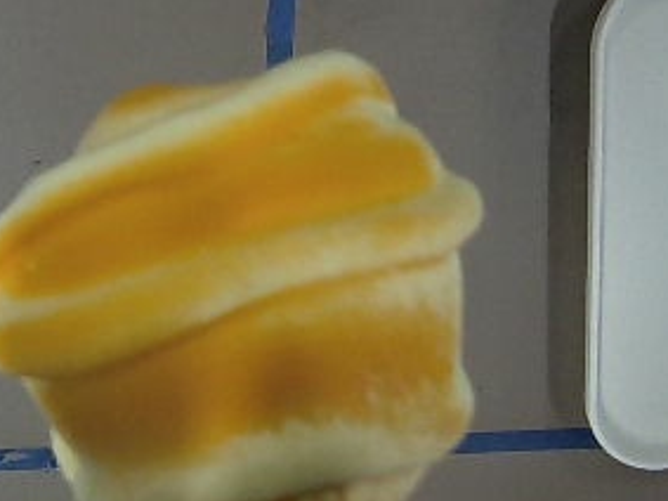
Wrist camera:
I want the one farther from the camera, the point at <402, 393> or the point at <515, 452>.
The point at <515, 452>.
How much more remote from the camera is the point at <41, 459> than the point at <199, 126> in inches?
12.5in.
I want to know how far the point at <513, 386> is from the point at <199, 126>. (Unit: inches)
14.7in.
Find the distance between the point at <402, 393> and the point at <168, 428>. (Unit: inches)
1.1in.
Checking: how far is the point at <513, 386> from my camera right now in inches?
19.3in.
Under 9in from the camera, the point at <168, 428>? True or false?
True.
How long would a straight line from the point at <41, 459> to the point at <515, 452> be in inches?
8.1in.
